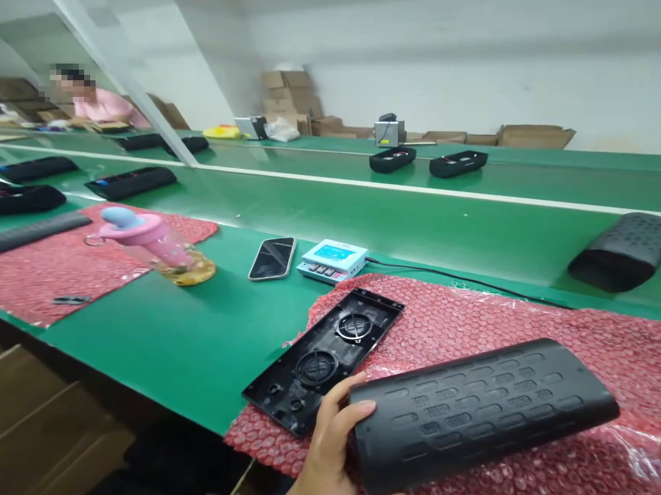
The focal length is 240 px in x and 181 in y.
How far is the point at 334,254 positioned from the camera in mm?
459

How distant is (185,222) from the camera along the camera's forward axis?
76.8 cm

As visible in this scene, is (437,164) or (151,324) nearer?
(151,324)

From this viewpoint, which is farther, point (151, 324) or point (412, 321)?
point (151, 324)

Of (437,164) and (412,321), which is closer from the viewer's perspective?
(412,321)

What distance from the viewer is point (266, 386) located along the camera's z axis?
1.011 feet

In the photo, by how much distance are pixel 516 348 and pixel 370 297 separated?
217mm

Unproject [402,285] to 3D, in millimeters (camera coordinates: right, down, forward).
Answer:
(125, 88, 398)

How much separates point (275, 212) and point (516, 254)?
0.67 m

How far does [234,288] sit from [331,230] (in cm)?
27.1

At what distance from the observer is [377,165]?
0.92m

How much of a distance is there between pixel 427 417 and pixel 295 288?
1.155ft

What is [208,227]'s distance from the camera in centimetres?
70.7

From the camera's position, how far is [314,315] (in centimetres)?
38.8

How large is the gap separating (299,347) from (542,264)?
0.52m

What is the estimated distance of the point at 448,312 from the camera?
1.112ft

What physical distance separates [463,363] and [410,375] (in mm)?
54

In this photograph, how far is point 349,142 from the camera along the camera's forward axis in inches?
58.89

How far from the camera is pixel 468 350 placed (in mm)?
282

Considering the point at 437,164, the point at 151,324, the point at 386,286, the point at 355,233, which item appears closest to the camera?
the point at 386,286

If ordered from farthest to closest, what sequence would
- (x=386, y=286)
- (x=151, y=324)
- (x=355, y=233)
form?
(x=355, y=233)
(x=151, y=324)
(x=386, y=286)

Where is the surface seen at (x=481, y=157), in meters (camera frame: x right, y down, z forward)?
(0.566, -0.454, 0.815)

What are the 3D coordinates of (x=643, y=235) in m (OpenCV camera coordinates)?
(0.507, -0.029, 0.281)
